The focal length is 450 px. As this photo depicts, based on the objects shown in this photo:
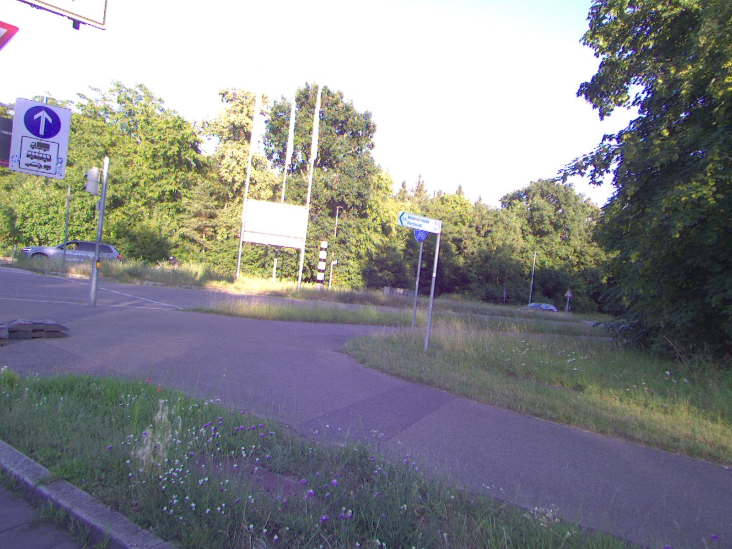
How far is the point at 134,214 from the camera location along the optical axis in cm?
4275

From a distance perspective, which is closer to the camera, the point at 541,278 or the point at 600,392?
the point at 600,392

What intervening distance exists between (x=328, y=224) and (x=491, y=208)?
103 feet

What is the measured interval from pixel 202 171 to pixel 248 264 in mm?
13004

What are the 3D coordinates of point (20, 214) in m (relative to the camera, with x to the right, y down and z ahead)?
(-28.08, -4.68, 36.28)

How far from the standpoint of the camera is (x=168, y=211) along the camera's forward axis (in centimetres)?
4310

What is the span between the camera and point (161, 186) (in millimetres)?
47488

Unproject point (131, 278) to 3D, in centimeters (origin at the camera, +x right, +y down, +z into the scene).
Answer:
(-1000, 18, 1909)

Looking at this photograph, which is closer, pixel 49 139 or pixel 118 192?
pixel 49 139

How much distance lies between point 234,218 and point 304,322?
34.6m

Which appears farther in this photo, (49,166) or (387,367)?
(387,367)

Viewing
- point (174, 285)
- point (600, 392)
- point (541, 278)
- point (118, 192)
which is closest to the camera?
point (600, 392)

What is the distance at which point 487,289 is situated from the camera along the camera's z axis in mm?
63049

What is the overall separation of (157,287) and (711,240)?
18510 mm

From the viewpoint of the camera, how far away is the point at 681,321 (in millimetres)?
9260

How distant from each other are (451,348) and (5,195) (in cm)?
4479

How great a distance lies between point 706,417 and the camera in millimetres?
6063

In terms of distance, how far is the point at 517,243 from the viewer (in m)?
64.6

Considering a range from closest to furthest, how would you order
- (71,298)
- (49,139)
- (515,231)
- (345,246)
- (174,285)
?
(49,139)
(71,298)
(174,285)
(345,246)
(515,231)

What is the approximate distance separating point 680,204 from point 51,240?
43.6 m

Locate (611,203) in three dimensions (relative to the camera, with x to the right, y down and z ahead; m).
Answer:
(4.93, -1.36, 9.21)

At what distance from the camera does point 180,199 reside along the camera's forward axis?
163 feet

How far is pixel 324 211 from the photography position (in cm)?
4782
